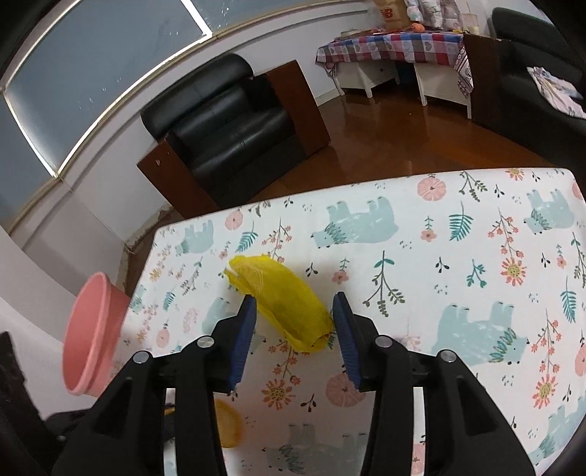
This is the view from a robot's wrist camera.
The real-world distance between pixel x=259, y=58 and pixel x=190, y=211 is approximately 1314 mm.
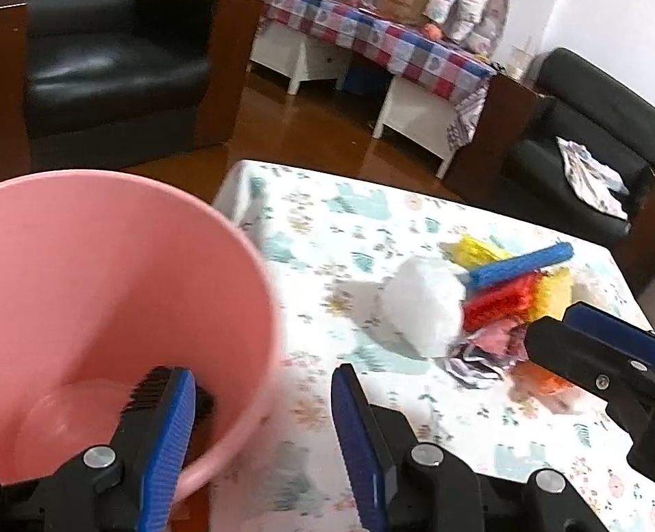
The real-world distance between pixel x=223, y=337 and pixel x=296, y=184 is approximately 162 mm.
